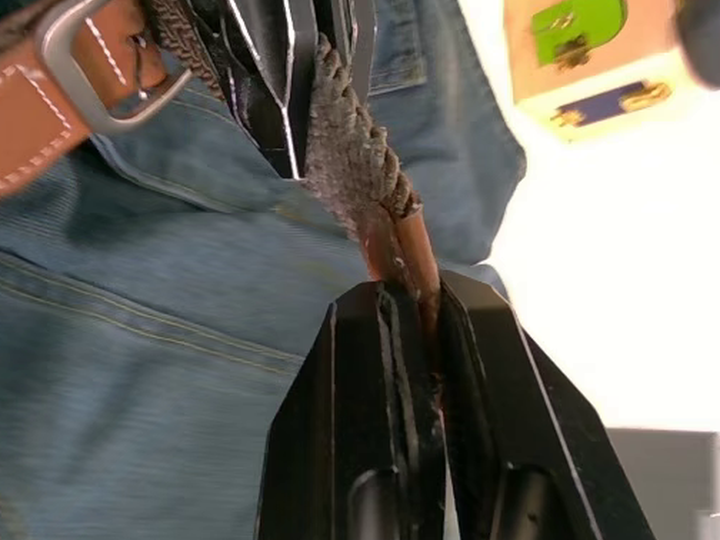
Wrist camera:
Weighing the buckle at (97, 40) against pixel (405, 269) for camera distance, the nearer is pixel (405, 269).
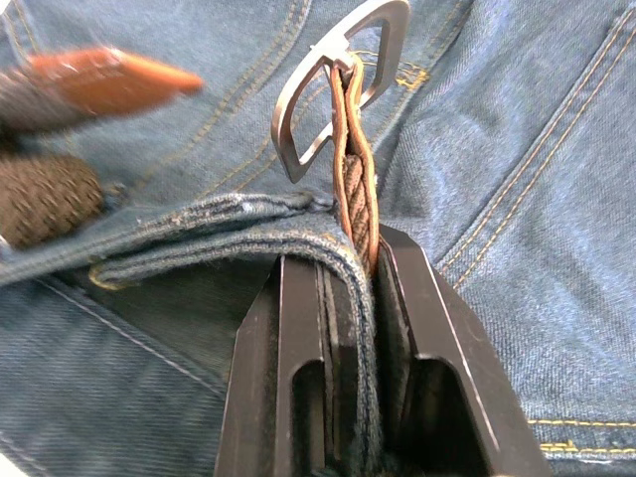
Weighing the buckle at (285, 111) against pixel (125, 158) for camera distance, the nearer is the buckle at (285, 111).
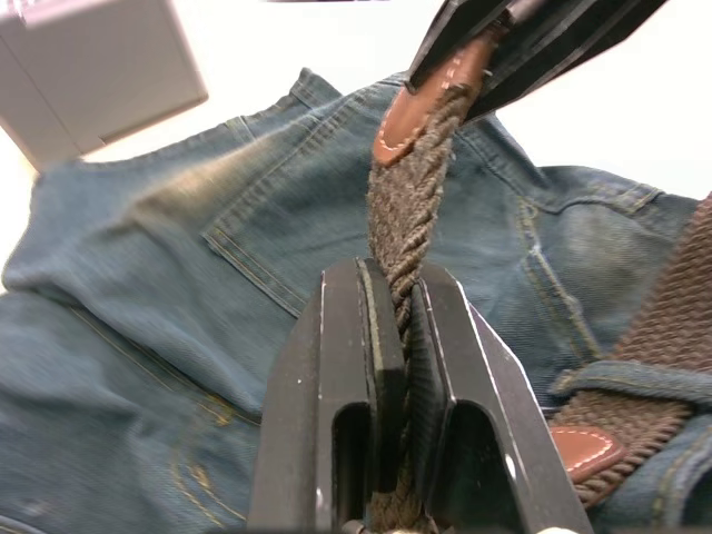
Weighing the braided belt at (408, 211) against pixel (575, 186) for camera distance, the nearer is the braided belt at (408, 211).
